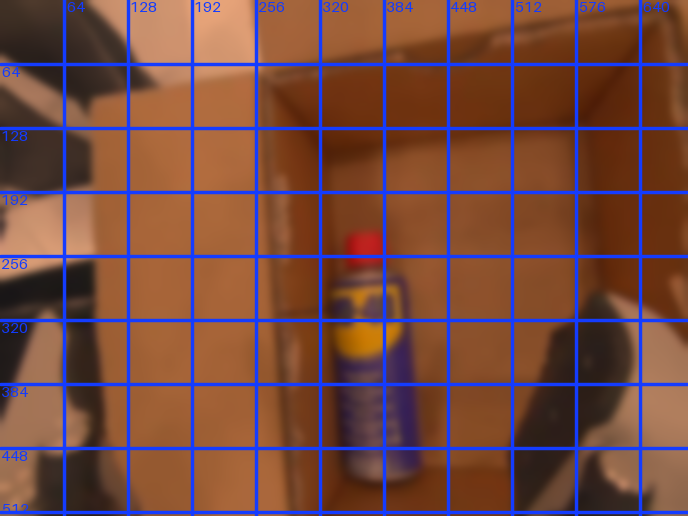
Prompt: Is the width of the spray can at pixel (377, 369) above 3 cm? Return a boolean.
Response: true

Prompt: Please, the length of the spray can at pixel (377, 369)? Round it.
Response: 19 cm

